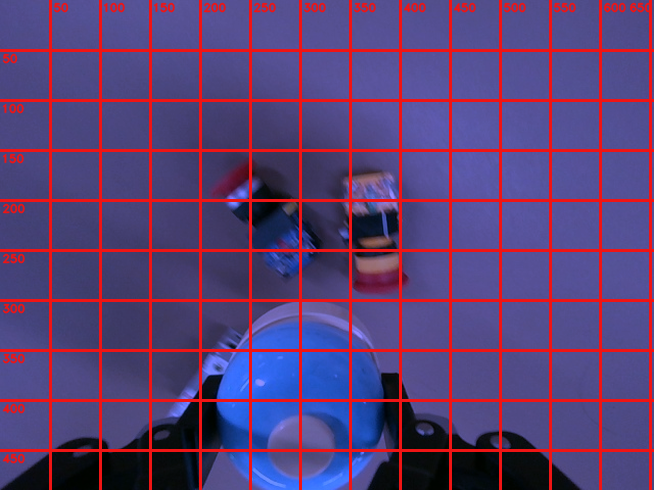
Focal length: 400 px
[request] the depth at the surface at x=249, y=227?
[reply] 287 millimetres
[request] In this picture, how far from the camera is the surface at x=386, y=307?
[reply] 294 millimetres
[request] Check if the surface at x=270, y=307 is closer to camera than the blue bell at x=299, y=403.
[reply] no
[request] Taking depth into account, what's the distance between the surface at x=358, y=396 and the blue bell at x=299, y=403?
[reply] 18 millimetres
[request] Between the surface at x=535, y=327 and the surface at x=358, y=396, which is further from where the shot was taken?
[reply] the surface at x=535, y=327
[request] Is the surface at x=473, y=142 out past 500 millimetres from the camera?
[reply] no
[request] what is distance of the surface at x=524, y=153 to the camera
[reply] 256 millimetres
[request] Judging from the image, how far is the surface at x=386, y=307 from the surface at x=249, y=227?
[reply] 117 millimetres
